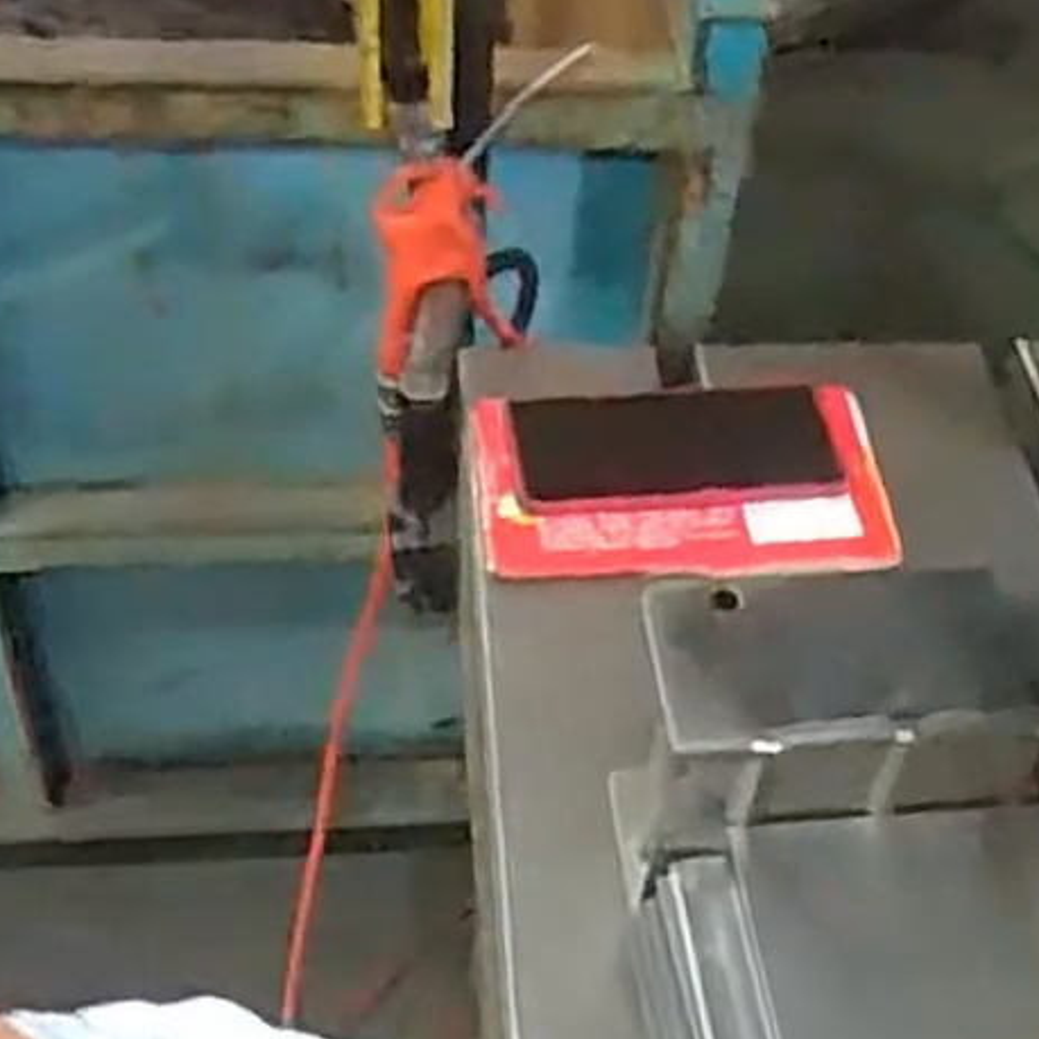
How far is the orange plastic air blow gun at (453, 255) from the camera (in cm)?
89.5
